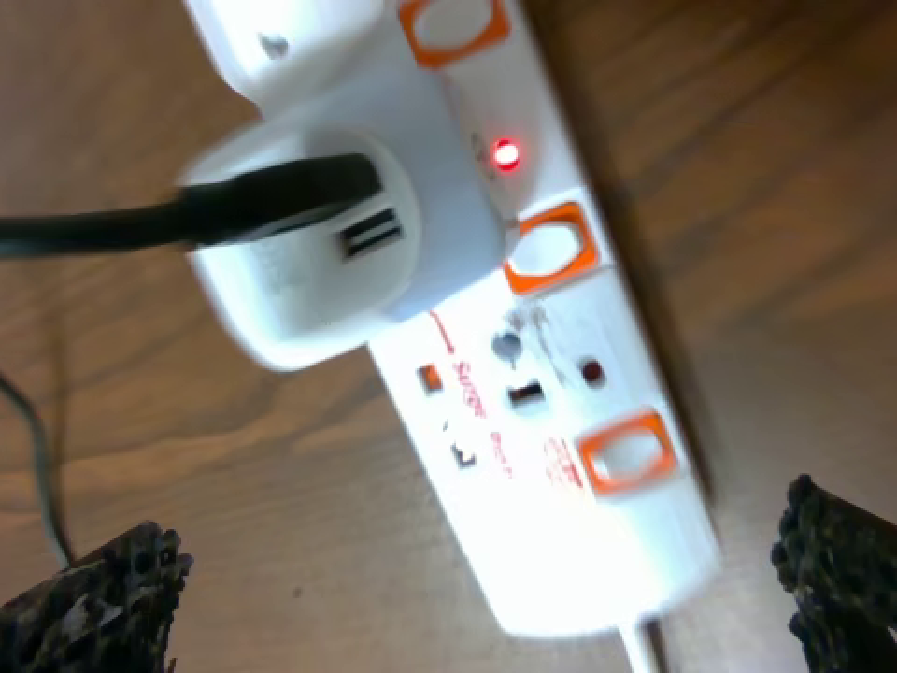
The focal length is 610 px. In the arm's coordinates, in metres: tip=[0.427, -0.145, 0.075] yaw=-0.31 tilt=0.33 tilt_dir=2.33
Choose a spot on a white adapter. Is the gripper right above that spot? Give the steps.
White adapter: pixel (324, 283)
Going straight down, the gripper lands at: (526, 412)
Error right in the image ≈ -0.035 m
Error up in the image ≈ 0.036 m
Image right, in the arm's axes = (cos(yaw), sin(yaw)) = (cos(-0.31), sin(-0.31)) = (0.952, -0.305)
Image up, in the arm's axes = (-sin(yaw), cos(yaw)) = (0.305, 0.952)
Move = error right × image right + error up × image up = -0.035 × (0.952, -0.305) + 0.036 × (0.305, 0.952) = (-0.022, 0.045) m
Goal = tip + move = (0.427, -0.145) + (-0.022, 0.045) = (0.405, -0.100) m
Length of the move = √((-0.022)² + 0.045²) = 0.050 m
Lined up (within 0.02 m)? 0.050 ≥ 0.02, so no
